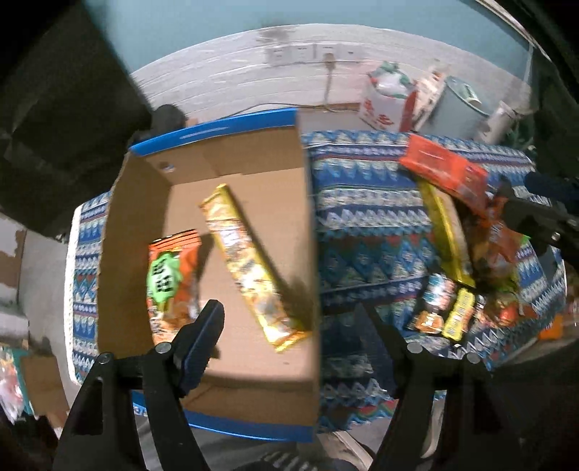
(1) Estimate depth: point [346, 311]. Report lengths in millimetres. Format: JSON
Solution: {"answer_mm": 238}
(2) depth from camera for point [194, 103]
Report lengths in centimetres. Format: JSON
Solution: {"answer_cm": 71.2}
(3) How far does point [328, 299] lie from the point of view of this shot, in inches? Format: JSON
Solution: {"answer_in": 9.7}
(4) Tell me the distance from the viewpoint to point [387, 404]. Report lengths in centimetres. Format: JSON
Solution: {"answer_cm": 19.1}
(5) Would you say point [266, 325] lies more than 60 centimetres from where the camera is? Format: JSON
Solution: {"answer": false}
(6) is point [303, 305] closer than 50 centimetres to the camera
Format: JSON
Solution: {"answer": true}
